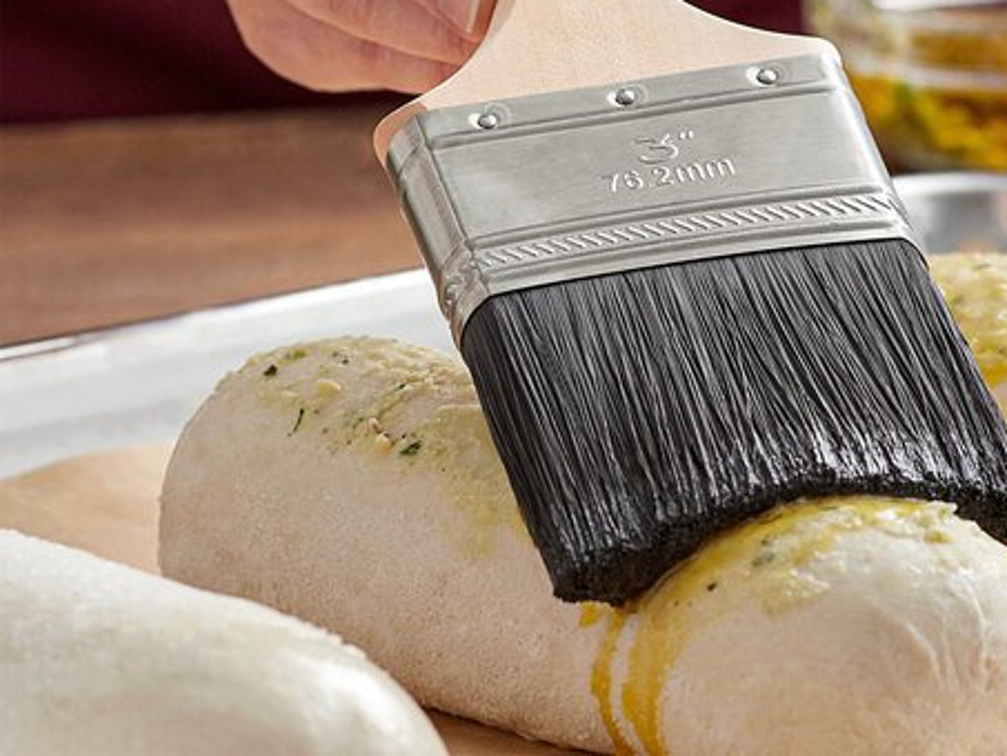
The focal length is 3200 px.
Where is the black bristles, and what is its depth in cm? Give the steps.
Position in the image: (732, 401)
Endpoints: (492, 423), (981, 379)
Size in the image = sqrt((981 - 492)^2 + (423 - 379)^2) = 491 px
Real size: about 7.7 cm
Depth = focal length * real size / size in the image = 3200 * 7.7 / 491 = 50.2 cm
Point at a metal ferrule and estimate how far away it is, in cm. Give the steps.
Position in the image: (641, 178)
Endpoints: (405, 205), (872, 147)
Size in the image = sqrt((872 - 405)^2 + (205 - 147)^2) = 471 px
Real size: about 7.7 cm
Depth = focal length * real size / size in the image = 3200 * 7.7 / 471 = 52.3 cm
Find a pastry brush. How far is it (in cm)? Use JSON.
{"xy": [643, 183], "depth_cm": 51.9}
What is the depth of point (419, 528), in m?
0.54
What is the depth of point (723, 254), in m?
0.51
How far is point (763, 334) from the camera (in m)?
0.51
